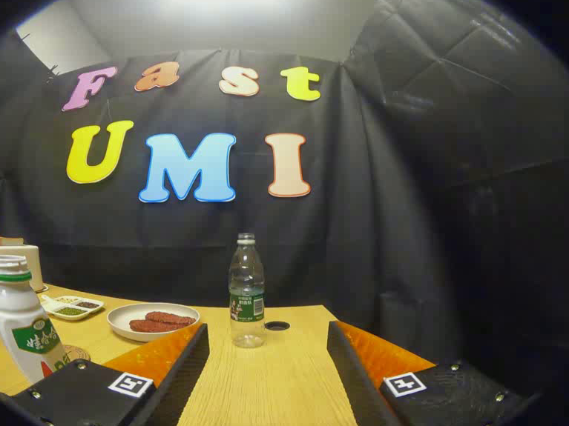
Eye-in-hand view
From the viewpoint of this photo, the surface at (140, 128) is 31.8 in away.
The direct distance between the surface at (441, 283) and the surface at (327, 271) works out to 16.7 in.
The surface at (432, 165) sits 26.3 in from the camera.
